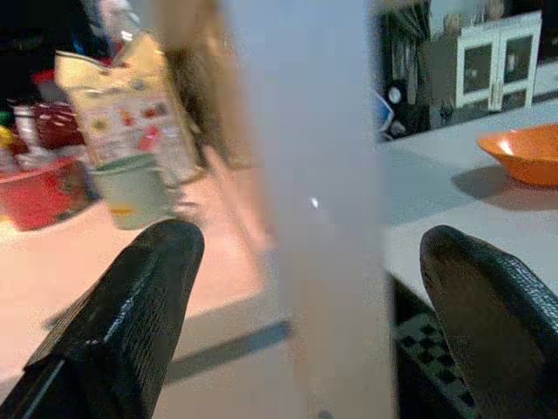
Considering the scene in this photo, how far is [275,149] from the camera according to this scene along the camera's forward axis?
24.5 cm

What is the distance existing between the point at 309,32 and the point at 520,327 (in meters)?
0.208

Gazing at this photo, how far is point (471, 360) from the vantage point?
0.257 ft

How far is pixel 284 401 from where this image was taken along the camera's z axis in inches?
13.17

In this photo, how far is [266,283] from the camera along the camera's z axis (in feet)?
0.914

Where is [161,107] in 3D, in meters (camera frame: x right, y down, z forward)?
(-0.179, -0.151, 0.529)

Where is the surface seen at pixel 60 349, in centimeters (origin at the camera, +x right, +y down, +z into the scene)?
(-3.6, 2.3, 5.8)

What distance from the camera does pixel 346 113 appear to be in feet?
0.805

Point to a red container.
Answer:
(39, 188)

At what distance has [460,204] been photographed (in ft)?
1.644

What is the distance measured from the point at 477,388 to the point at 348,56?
20.9 centimetres

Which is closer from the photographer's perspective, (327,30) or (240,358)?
(327,30)

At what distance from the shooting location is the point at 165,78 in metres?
0.519

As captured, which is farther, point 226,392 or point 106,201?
point 106,201

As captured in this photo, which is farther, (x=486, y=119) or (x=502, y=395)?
(x=486, y=119)

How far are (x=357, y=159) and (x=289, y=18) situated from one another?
0.104m

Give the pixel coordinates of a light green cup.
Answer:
(133, 189)

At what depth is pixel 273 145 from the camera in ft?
0.799

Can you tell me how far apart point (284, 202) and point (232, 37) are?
11.3 centimetres
